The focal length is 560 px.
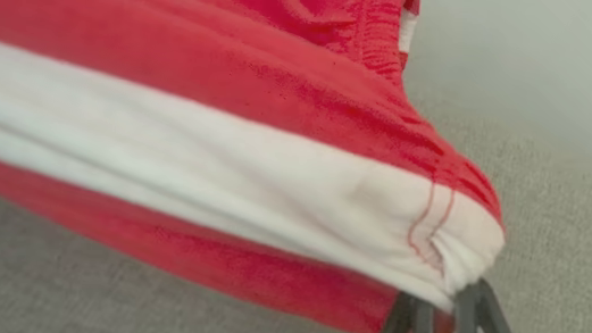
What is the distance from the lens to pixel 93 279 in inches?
6.65

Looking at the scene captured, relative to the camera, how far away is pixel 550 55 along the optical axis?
1.116ft

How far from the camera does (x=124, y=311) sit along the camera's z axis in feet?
0.54

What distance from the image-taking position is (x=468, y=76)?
386mm

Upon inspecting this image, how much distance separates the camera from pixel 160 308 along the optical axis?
6.52 inches

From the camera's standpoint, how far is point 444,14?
0.36 m

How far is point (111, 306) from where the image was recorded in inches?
6.49

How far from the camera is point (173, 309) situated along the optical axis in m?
0.17

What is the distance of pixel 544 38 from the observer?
33.5 cm
